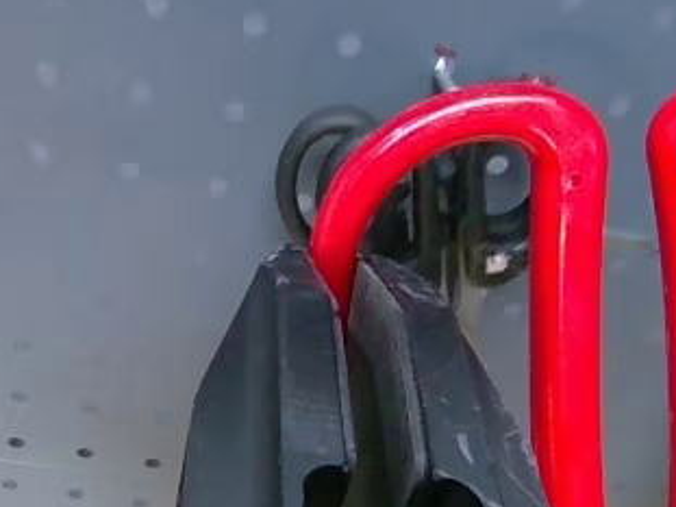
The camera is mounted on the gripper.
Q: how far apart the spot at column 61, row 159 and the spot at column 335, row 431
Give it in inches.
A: 6.4 in
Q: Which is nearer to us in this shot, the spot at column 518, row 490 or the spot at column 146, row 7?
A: The spot at column 518, row 490
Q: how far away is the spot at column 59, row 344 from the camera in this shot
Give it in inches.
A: 10.3 in
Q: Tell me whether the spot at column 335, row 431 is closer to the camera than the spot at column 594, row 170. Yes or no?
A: Yes
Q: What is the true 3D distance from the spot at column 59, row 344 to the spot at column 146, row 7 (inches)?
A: 4.5 in
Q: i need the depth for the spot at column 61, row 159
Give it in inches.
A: 8.7 in
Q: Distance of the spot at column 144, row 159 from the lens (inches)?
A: 8.8 in
